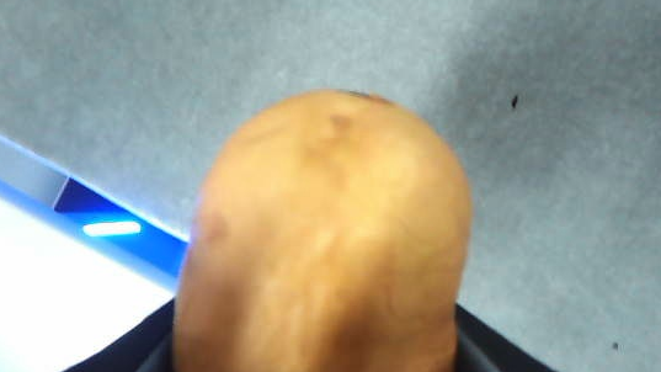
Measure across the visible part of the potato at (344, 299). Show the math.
True size ≈ 4.8 cm
Endpoints: (181, 280), (454, 313)
Size in pixels = √((454 − 181)² + (313 − 280)²) = 275 px
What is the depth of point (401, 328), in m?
0.09
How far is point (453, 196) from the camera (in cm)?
9.7
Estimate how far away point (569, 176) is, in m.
0.27
